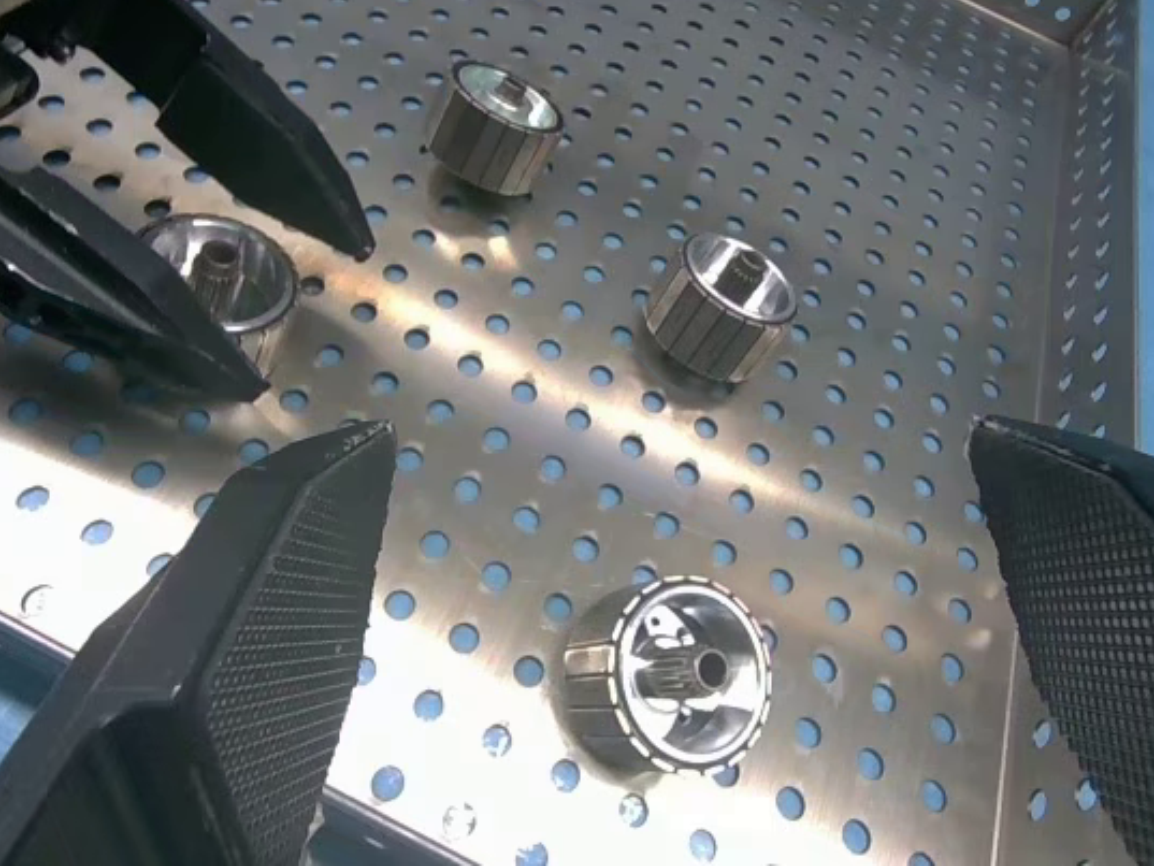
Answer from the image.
gripper opening for the roller (cm): 4.3
the roller camera distance (cm): 16.1
